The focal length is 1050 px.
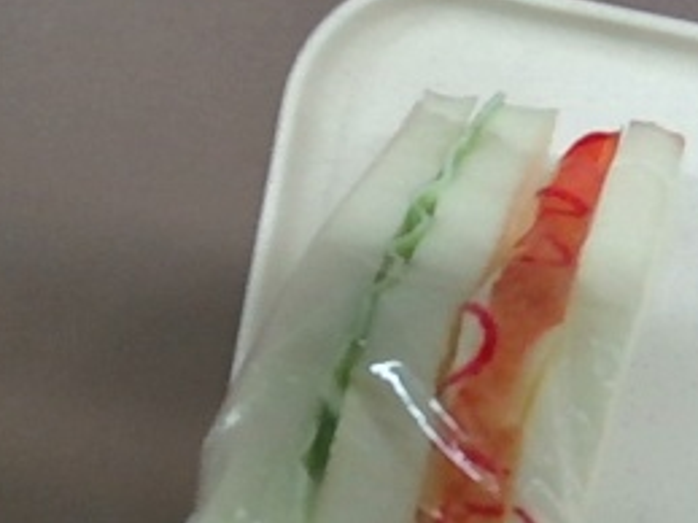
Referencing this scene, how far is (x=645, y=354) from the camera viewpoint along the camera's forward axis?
23.0 cm

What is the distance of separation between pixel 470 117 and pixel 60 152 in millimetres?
131

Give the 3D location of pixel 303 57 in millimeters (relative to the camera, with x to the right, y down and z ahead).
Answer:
(-10, -45, 241)

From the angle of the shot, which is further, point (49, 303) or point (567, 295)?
point (49, 303)

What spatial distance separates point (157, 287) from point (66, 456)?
5.2cm

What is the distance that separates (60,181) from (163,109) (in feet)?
0.11

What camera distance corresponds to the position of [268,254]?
0.25m

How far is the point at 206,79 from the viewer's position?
26.1 cm

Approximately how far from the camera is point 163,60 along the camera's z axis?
0.26 m

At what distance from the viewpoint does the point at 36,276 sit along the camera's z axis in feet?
0.91

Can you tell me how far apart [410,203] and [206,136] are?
0.12 m

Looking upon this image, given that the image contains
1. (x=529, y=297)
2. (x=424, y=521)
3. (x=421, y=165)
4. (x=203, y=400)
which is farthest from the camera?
(x=203, y=400)

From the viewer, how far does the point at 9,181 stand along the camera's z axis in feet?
0.91

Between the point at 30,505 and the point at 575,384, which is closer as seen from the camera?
the point at 575,384

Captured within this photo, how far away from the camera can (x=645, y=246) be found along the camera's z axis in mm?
158

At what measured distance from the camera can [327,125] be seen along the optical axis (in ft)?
0.81

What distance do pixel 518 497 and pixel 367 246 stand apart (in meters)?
0.04

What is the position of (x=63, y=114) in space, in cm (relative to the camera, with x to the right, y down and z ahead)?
(-7.0, -3.6, 27.3)

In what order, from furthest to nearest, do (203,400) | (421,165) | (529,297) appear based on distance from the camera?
(203,400)
(421,165)
(529,297)

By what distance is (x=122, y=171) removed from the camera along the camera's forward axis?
0.883ft

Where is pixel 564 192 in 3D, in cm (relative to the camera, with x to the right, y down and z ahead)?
(3.4, -1.1, 16.3)

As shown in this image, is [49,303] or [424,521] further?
[49,303]

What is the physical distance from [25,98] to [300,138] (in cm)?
7.5
